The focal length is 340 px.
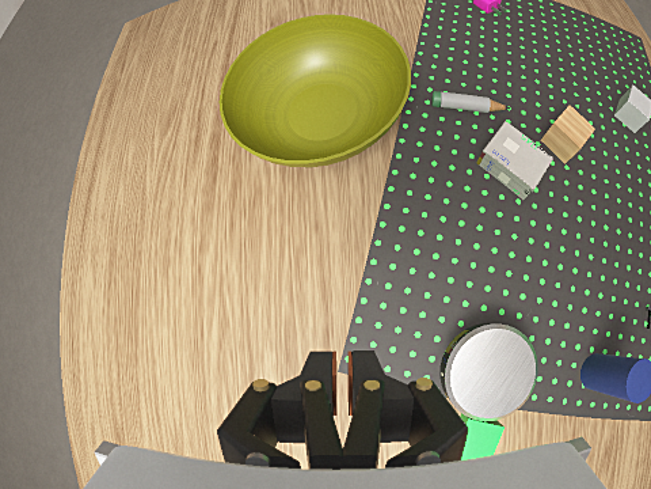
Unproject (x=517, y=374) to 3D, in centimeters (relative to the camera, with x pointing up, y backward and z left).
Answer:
(-10.8, -24.0, -15.9)

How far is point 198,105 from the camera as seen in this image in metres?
0.40

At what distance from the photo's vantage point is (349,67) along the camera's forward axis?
0.35 m

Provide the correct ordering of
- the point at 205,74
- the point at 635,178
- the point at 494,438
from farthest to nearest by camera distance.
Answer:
the point at 205,74 > the point at 635,178 > the point at 494,438

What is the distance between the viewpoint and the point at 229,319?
12.96 inches

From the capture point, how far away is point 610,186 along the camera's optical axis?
0.28 metres

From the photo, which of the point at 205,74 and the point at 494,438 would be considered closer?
the point at 494,438

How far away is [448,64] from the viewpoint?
34.9 cm

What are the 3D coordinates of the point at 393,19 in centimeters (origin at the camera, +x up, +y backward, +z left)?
(29.6, -37.7, -8.7)

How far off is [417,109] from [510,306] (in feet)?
0.74

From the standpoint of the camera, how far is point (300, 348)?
1.022 feet

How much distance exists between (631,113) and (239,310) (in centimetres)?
50.8

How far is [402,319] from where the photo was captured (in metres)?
0.30

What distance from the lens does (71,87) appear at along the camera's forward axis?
5.132ft

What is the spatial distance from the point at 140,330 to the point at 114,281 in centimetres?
7.3

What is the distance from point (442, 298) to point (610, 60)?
0.43 meters
